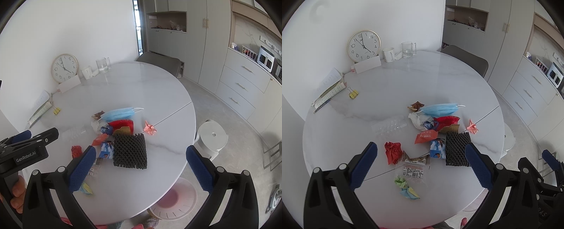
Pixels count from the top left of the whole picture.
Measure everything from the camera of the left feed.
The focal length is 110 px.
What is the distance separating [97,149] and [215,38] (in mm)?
1956

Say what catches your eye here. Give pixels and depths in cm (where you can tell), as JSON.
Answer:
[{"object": "mask", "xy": [120, 114], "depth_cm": 44.1}, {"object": "black foam net", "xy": [130, 151]}, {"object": "pink-lined white bin", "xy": [173, 199], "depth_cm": 55.5}, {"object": "white stool", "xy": [212, 137], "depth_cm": 70.2}]

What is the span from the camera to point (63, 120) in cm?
51.6

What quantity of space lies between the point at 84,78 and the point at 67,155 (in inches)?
27.01

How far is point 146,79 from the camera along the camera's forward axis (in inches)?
27.37

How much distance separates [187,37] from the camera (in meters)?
1.448

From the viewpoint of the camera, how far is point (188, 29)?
1.309 metres

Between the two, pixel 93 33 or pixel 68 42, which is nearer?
pixel 68 42

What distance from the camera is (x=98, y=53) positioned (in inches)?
31.83

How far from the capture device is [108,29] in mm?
705

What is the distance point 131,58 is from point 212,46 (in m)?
1.316

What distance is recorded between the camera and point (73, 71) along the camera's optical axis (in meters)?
0.721

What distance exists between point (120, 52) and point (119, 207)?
114.7 centimetres

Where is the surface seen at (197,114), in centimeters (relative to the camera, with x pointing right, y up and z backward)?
(81.4, 2.8, -142.1)

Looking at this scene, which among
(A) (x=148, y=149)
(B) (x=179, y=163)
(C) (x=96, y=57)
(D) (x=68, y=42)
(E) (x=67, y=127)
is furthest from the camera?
(C) (x=96, y=57)

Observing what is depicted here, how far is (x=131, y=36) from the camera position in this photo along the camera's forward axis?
868 millimetres

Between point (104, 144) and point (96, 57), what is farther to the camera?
point (96, 57)

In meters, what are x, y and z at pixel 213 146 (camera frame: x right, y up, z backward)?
(0.541, -0.225, -0.654)
